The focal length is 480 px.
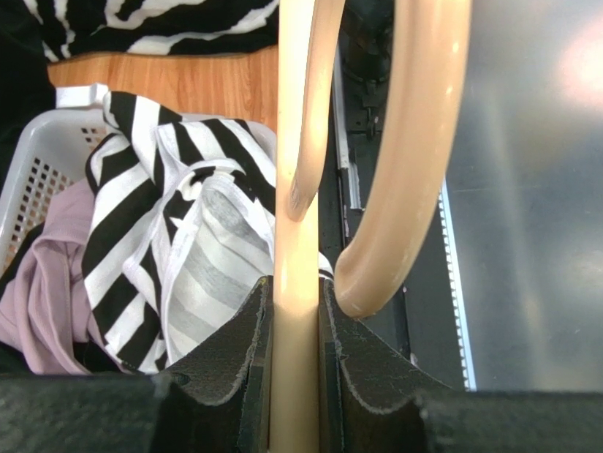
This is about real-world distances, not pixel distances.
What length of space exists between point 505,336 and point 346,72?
1.252 ft

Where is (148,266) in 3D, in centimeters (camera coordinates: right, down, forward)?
(-10.2, 2.7, 31.7)

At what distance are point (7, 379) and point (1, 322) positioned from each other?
17.61 inches

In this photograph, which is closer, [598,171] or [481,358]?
[481,358]

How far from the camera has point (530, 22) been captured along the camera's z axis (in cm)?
68.3

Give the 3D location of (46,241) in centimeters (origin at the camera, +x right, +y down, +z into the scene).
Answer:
(-20.1, 1.2, 37.1)

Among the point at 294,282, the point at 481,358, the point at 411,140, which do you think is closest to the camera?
the point at 411,140

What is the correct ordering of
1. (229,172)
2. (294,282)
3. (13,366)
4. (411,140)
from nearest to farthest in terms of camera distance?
(411,140), (294,282), (229,172), (13,366)

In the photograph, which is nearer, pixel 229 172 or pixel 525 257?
pixel 229 172

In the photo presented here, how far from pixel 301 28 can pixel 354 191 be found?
0.44m

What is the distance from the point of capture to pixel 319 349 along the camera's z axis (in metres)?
0.12

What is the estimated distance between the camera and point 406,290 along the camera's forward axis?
1.768 ft

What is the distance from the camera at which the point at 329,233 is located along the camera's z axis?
0.57m

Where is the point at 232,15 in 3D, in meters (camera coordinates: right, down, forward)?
(-0.089, -0.273, 0.615)

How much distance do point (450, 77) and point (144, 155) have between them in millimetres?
294

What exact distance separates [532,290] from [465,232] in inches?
3.93

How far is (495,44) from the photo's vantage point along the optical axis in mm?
667

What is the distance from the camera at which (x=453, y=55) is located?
6.8cm

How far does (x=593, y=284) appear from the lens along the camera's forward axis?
0.55m

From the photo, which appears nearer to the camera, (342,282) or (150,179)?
(342,282)

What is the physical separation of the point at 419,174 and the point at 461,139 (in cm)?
57.8

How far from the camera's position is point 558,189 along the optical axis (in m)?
0.59

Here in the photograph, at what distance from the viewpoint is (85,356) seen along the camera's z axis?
39.4cm
